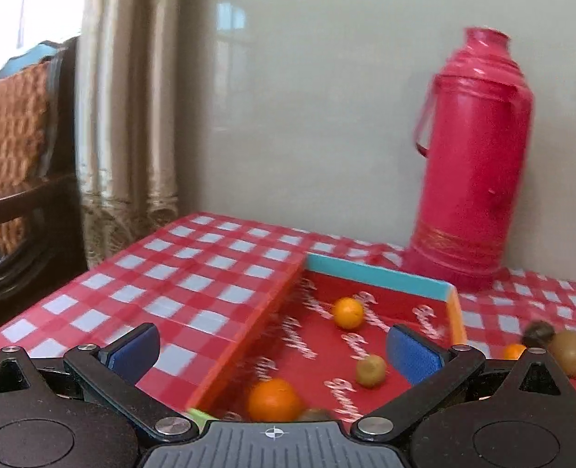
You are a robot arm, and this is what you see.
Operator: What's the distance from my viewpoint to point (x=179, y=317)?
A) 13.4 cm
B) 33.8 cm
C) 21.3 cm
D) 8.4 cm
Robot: B
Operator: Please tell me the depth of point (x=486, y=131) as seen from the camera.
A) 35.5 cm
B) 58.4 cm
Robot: A
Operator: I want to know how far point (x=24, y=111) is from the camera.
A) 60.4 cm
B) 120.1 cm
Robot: A
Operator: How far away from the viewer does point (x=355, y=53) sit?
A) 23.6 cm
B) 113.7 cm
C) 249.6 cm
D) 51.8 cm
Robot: D
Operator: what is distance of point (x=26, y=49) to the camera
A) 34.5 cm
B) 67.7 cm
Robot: B
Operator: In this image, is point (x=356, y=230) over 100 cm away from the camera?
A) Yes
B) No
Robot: B
